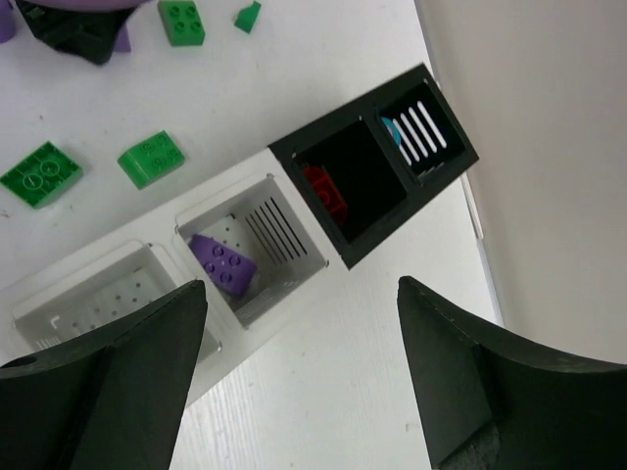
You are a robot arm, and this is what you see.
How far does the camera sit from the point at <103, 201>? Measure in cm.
33.3 cm

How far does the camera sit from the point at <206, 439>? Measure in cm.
33.5 cm

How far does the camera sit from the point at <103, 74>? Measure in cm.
35.2 cm

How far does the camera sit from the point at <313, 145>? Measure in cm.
28.4 cm

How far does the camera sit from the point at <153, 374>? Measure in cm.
10.1 cm

